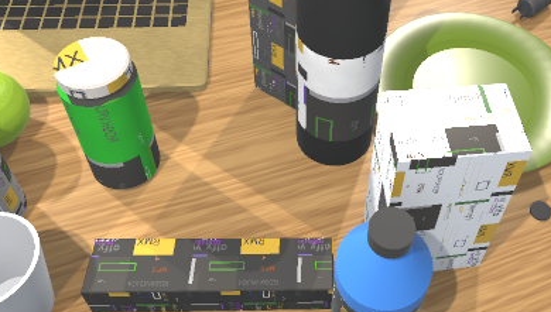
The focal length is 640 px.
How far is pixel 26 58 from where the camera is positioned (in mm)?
704

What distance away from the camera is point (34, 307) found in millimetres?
525

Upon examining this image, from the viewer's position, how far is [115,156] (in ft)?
1.883

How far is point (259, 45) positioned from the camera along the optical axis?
2.065 ft

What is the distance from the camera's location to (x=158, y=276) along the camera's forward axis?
1.737 ft

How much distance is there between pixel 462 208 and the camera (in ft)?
1.554

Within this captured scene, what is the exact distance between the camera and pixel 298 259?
53.1 cm

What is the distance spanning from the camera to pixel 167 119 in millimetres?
668

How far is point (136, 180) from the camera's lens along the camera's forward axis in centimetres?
61.0
